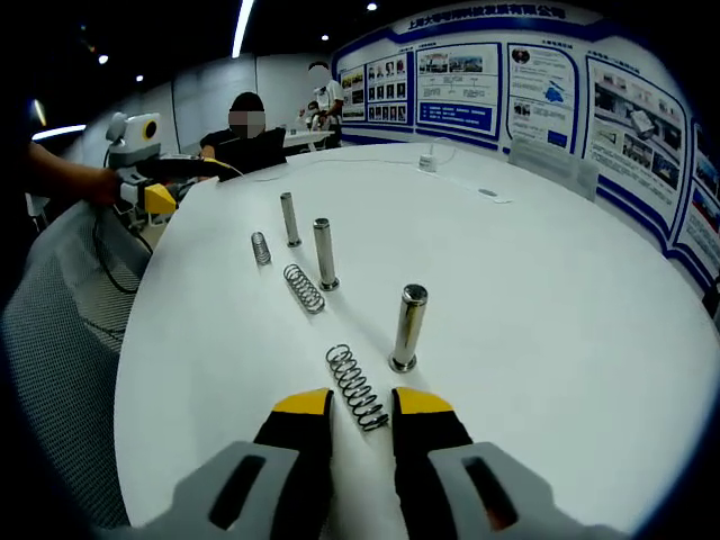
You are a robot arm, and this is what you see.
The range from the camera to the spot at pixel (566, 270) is 0.206 m.
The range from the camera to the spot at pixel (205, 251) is 0.252 m.
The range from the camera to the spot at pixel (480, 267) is 0.212 m.
